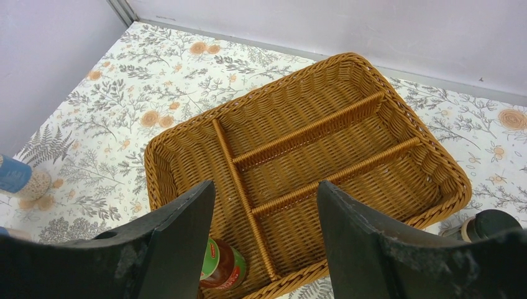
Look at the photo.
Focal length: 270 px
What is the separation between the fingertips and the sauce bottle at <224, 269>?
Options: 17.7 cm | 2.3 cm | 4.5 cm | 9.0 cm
17.7 cm
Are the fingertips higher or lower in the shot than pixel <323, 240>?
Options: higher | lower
higher
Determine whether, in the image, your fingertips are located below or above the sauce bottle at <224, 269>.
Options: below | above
above
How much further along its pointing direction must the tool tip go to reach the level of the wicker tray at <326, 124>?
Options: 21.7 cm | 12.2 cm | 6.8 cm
21.7 cm
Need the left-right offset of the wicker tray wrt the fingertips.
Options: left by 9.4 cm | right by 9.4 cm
right by 9.4 cm
